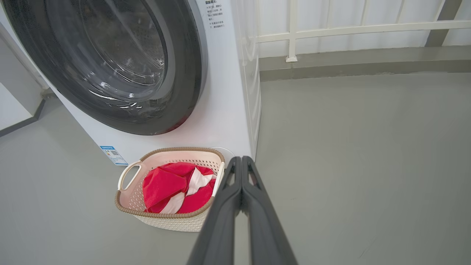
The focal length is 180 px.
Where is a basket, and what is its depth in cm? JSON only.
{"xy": [206, 157], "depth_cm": 56.1}
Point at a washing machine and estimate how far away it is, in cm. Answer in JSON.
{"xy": [146, 63], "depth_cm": 46.7}
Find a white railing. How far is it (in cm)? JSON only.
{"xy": [293, 35], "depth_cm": 106.5}
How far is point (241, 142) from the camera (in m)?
0.53
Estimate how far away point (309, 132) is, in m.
0.73
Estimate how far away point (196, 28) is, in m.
0.32
